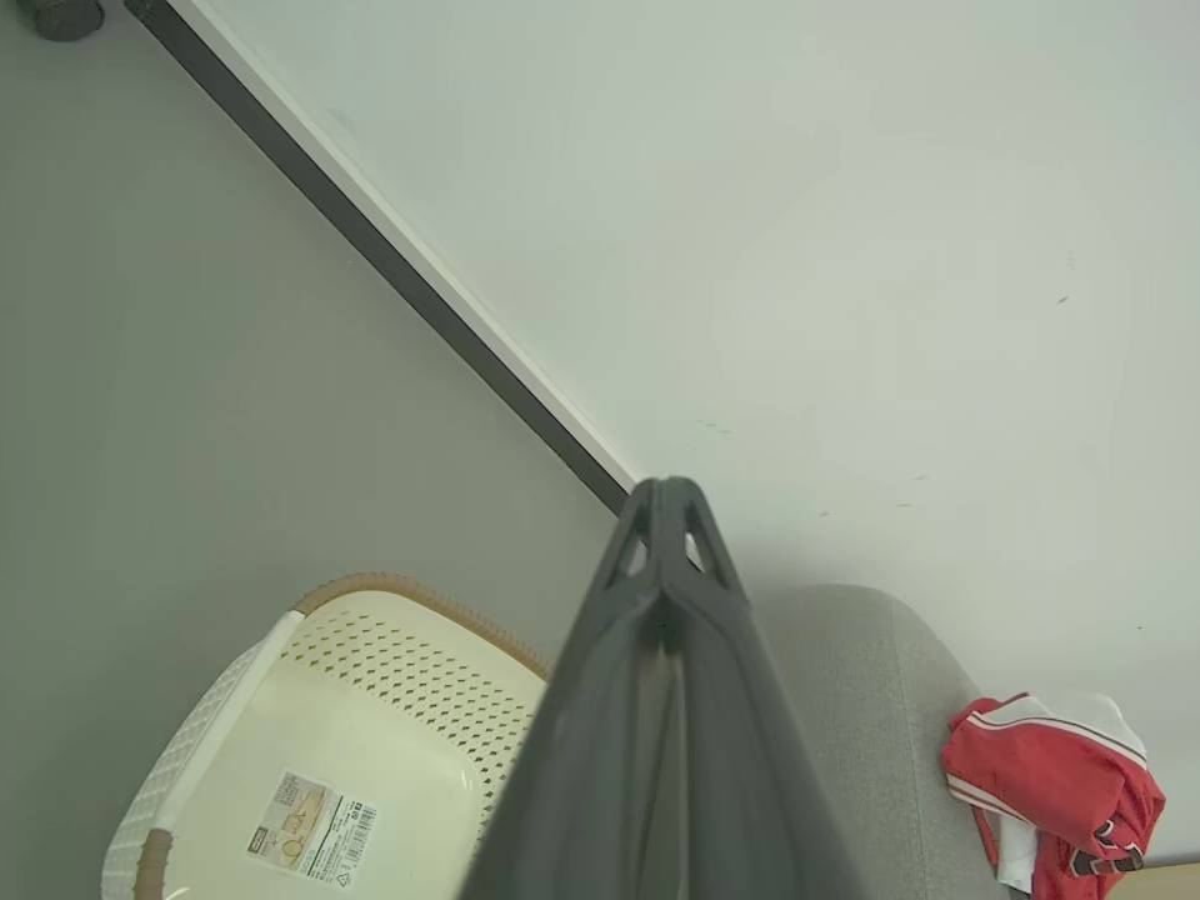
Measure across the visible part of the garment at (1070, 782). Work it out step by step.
Actual size ≈ 15.9 cm
Endpoints: (980, 831), (1142, 744)
Size in the image = √((1142 - 980)² + (831 - 744)²) = 184 px
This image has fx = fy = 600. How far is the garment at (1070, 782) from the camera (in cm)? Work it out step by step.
Distance from the camera = focal length · actual size / size in the image = 600 · 15.9 / 184 = 51.8 cm
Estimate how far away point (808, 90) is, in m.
0.506
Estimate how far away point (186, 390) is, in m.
0.474
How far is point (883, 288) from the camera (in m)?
0.601
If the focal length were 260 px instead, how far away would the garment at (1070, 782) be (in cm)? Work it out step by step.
Distance from the camera = focal length · actual size / size in the image = 260 · 15.9 / 184 = 22.5 cm
